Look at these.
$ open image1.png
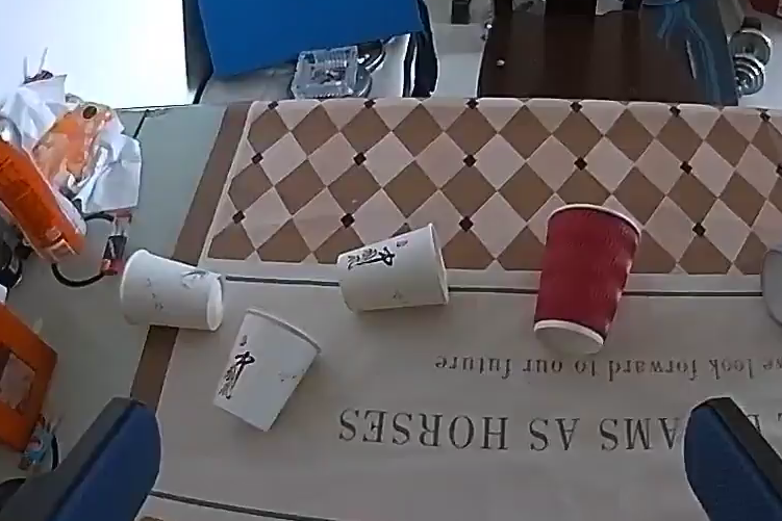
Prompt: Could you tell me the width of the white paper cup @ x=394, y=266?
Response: 6.2 cm

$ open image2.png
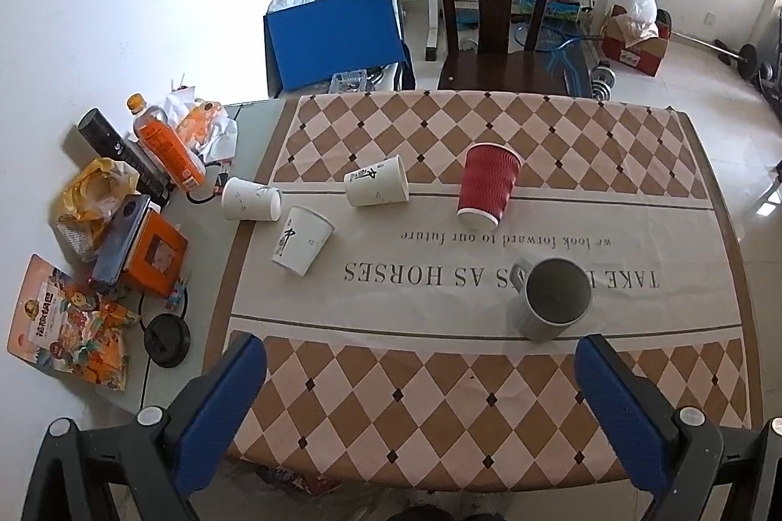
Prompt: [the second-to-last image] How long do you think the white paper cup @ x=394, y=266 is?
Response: 9.2 cm

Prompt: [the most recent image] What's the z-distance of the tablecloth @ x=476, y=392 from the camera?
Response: 44.5 cm

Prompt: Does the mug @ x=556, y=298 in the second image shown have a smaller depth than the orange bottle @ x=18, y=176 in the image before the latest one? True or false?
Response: True

